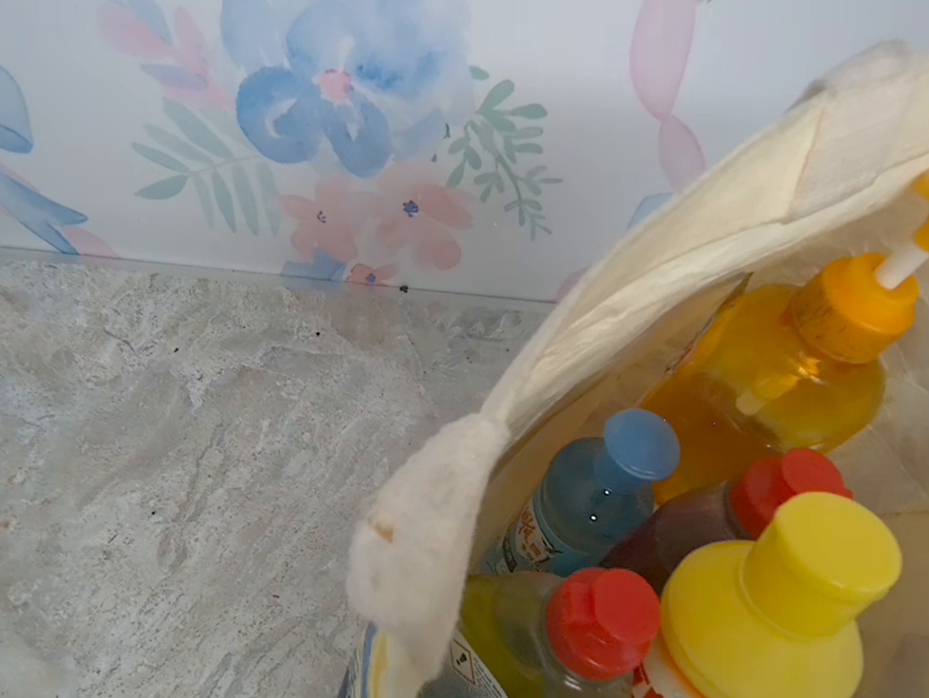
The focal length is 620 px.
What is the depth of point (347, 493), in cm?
40.6
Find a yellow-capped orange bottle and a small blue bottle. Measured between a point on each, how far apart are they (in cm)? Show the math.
Yellow-capped orange bottle: at (775, 385), depth ~ 25.2 cm
Small blue bottle: at (591, 500), depth ~ 27.2 cm
Difference across the image ~ 8.2 cm
Depth difference = 27.2 - 25.2 = 2.0 cm
Straight-line distance = sqrt(difference across the image**2 + depth difference**2) = sqrt(8.2**2 + 2.0**2) = 8.4 cm
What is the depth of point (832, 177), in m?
0.176
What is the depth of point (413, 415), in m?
0.441
